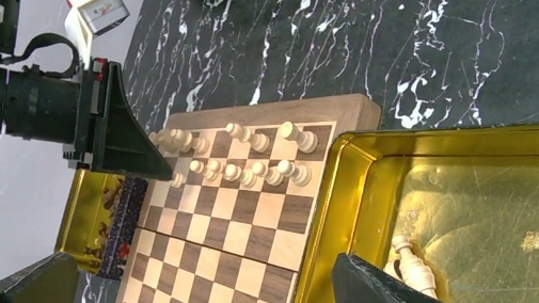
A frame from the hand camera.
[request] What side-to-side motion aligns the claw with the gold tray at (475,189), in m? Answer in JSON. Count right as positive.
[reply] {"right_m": 0.164}
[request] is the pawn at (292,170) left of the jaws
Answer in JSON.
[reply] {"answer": false}
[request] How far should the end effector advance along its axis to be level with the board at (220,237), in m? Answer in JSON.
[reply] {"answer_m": 0.176}
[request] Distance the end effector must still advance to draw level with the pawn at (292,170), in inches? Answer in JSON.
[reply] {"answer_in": 6.6}
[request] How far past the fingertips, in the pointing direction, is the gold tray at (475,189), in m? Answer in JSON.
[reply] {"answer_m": 0.109}
